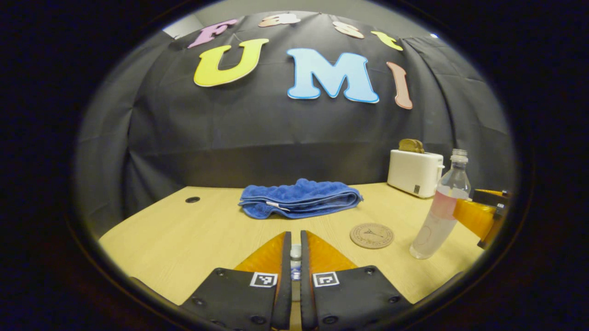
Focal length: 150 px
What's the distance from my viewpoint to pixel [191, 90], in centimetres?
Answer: Approximately 42 centimetres.
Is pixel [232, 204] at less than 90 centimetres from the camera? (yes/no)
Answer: Yes.
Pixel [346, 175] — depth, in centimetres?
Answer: Depth: 56 centimetres.
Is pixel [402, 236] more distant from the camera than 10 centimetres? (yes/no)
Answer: Yes.
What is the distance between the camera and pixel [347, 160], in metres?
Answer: About 0.54 metres from the camera.
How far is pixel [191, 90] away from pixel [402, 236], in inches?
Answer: Best guess: 35 inches.
